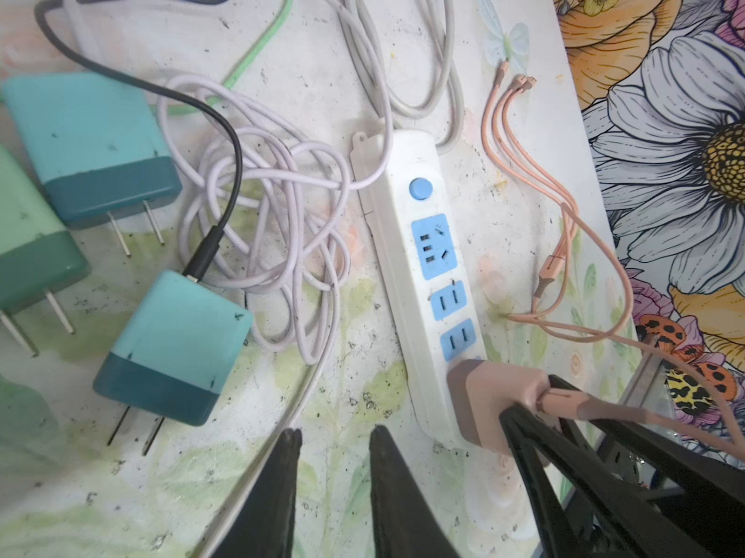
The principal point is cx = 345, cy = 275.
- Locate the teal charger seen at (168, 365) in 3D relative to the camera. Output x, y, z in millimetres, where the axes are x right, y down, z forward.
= (-60, 32, 112)
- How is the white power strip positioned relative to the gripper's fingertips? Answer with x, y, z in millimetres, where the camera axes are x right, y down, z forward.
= (45, -77, 91)
